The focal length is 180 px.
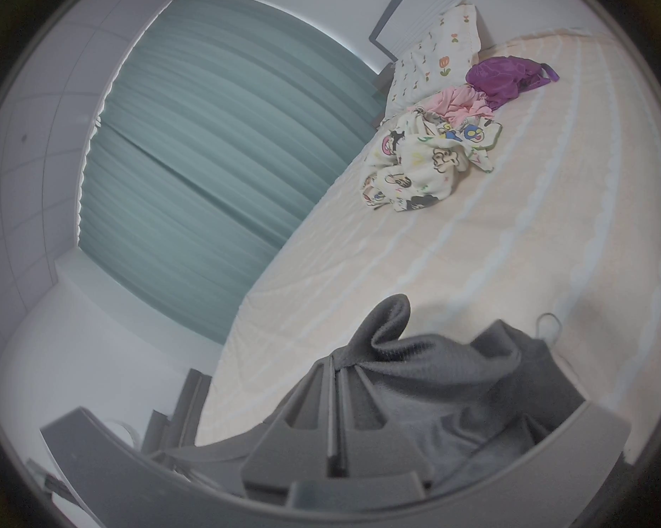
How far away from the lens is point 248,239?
1520mm

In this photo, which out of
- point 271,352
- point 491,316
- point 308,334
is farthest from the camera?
point 271,352

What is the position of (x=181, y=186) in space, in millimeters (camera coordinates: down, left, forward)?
(-644, 1248, 1199)

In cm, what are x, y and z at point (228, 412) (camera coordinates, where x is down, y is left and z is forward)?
(44.7, 30.6, 41.2)

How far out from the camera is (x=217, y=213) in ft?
4.51

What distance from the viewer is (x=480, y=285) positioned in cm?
14.0

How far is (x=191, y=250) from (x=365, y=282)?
5.979 ft

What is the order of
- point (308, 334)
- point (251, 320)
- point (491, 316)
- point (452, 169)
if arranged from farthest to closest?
point (251, 320) → point (308, 334) → point (452, 169) → point (491, 316)

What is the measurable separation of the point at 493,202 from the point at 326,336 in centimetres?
29.8

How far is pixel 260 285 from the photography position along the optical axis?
1.11 metres

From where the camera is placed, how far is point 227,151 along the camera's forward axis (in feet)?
3.78

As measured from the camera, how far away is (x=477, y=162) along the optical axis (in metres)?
0.18

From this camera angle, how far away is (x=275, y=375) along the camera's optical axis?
0.34 metres

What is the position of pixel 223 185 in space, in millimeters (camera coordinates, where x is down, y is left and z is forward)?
(-629, 856, 1270)

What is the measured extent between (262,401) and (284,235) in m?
1.36

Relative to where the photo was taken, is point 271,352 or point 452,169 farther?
point 271,352

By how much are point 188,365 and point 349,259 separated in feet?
8.17

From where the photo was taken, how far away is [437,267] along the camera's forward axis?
0.629 feet

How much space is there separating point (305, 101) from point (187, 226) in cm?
142.2

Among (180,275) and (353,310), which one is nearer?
(353,310)

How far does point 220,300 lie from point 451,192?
7.051 ft

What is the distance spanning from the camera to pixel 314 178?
4.448ft
